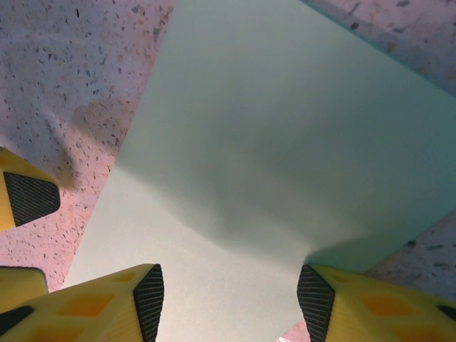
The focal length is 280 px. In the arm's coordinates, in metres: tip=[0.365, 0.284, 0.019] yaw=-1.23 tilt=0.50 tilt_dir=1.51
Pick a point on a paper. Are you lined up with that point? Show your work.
Paper: at (285, 128)
Where the gripper would land: (246, 260)
Error right in the picture ≈ 0.013 m
Error up in the picture ≈ 0.048 m
Picture right, in the arm's axes = (cos(yaw), sin(yaw)) = (cos(-1.23), sin(-1.23)) = (0.334, -0.942)
Picture up, in the arm's axes = (-sin(yaw), cos(yaw)) = (0.942, 0.334)
Move = error right · picture right + error up · picture up = 0.013 · (0.334, -0.942) + 0.048 · (0.942, 0.334) = (0.050, 0.004) m
Target = tip + move = (0.365, 0.284) + (0.050, 0.004) = (0.415, 0.288) m
Distance to move = √(0.050² + 0.004²) = 0.050 m
Lined up (within 0.02 m)? 0.050 ≥ 0.02, so no
